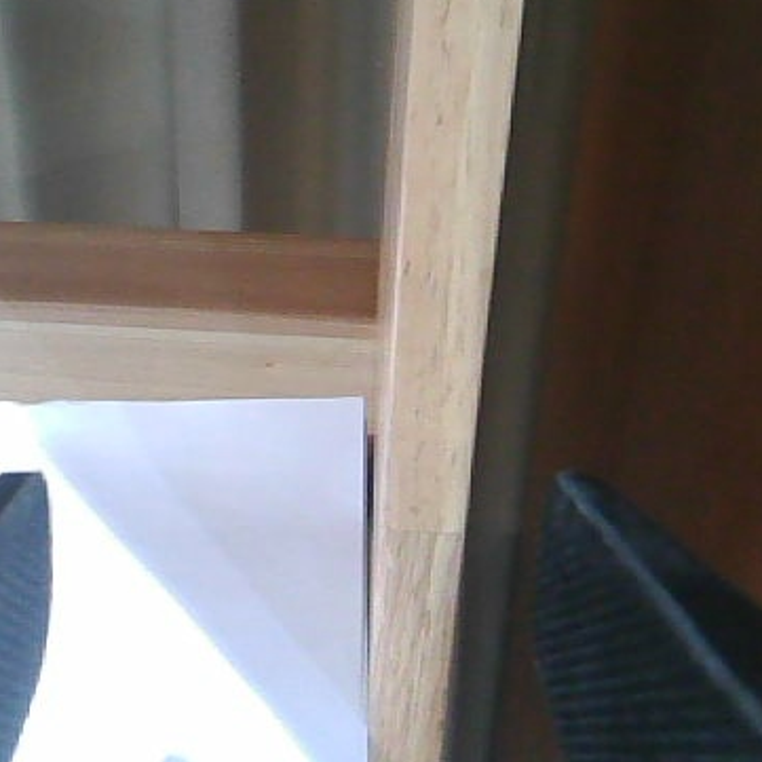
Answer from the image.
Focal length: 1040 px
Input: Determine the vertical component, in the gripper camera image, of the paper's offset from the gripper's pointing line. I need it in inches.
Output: 2.6 inches down
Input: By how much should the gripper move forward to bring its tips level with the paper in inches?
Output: 1.9 inches
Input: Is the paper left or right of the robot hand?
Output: left
